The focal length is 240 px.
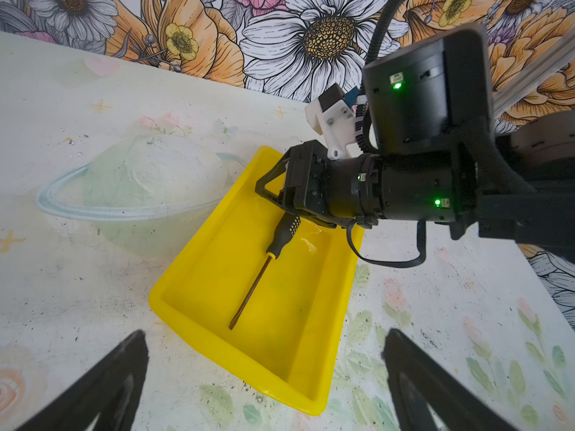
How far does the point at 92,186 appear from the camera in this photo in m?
0.29

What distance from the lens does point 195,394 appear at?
0.23 metres

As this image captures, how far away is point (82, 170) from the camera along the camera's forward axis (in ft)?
0.95

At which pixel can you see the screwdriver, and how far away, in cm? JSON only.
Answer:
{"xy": [271, 253], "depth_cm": 32.3}

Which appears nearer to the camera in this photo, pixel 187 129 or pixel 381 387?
pixel 381 387

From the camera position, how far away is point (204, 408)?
9.14 inches

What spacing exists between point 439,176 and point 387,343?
0.385 ft

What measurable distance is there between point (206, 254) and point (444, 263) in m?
0.42

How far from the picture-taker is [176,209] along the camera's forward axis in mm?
315

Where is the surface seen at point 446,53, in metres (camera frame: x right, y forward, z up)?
(0.089, 0.141, 0.086)

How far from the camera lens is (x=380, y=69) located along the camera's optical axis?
0.15 m

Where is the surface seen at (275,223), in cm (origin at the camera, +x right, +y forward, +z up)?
(-2.0, 35.9, -1.1)

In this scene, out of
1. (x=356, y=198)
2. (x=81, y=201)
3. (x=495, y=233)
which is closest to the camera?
(x=495, y=233)

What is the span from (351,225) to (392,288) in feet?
0.70

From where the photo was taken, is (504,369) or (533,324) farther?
(533,324)

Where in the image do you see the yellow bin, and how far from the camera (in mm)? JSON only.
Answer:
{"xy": [289, 328], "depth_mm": 297}

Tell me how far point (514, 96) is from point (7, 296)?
41.47 inches

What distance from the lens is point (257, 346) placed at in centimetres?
27.5

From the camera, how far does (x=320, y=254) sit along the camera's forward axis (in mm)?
366
